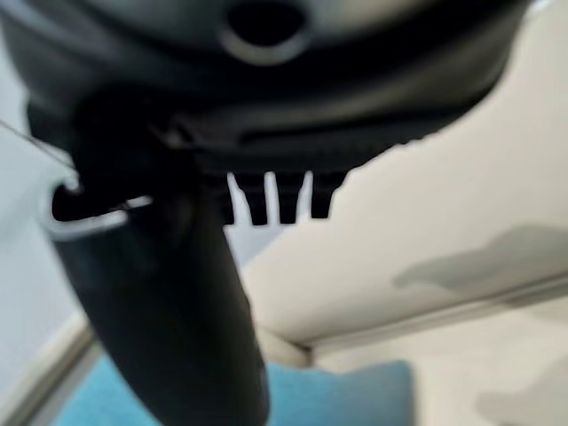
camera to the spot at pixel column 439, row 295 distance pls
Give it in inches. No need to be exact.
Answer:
14 inches from the camera.
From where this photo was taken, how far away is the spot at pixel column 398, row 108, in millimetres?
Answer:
It's roughly 61 millimetres from the lens.
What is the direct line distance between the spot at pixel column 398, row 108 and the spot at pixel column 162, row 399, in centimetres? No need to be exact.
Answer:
Looks like 10 centimetres.
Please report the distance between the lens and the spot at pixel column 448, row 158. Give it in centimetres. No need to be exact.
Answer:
I'd say 27 centimetres.
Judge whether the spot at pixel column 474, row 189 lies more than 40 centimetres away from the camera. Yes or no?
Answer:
no
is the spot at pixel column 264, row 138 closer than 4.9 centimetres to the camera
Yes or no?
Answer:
no
